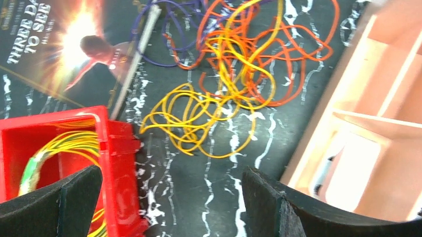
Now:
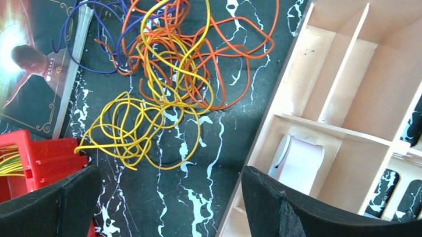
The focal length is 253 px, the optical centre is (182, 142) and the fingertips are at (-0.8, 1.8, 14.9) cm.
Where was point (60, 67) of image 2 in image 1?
[125, 57]
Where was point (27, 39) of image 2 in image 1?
[96, 30]
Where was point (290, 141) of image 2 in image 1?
[347, 136]
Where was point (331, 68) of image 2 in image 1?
[386, 75]
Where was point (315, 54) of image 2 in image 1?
[368, 62]
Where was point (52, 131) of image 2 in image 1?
[109, 115]
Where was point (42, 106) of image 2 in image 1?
[103, 91]
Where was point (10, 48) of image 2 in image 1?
[79, 37]
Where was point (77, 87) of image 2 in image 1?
[137, 77]
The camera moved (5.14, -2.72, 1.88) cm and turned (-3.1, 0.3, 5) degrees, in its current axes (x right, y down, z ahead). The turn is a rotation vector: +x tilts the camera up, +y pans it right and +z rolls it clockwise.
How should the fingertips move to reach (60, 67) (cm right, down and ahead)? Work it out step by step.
In image 1: (125, 57)
Lens distortion: small
Corrected for the turn = (125, 57) rotated by (3.1, -0.3, -5) degrees = (115, 47)
Parallax in x = 115 - 60 = 55 px
Pixels from centre = 115 - 182 = -67 px
Depth = (focal length * move right - pixels from centre * move ahead) / parallax = (253 * 5.14 - (-67) * 1.88) / 55 = (1300.42 - (-125.96)) / 55 = 1426.38 / 55 = 25.9 cm
Right of the camera: about -12.7 cm
Down from the camera: about -7.8 cm
From the fingertips = (right, down, depth) - fingertips = (-12.7, -7.8, 25.9) - (-0.8, 1.8, 14.9) = (-11.9, -9.6, 11.0) cm
Is that point where the fingertips would close? no
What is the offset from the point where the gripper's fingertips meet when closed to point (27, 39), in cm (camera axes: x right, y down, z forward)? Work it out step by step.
In image 1: (96, 30)
Lens distortion: small
Corrected for the turn = (96, 30) rotated by (3.1, -0.3, -5) degrees = (82, 21)
Parallax in x = 82 - 27 = 55 px
Pixels from centre = 82 - 182 = -100 px
Depth = (focal length * move right - pixels from centre * move ahead) / parallax = (253 * 5.14 - (-100) * 1.88) / 55 = (1300.42 - (-188)) / 55 = 1488.42 / 55 = 27.1 cm
Right of the camera: about -16.9 cm
Down from the camera: about -11.1 cm
From the fingertips = (right, down, depth) - fingertips = (-16.9, -11.1, 27.1) - (-0.8, 1.8, 14.9) = (-16.1, -12.9, 12.2) cm
Is that point where the fingertips would close? no
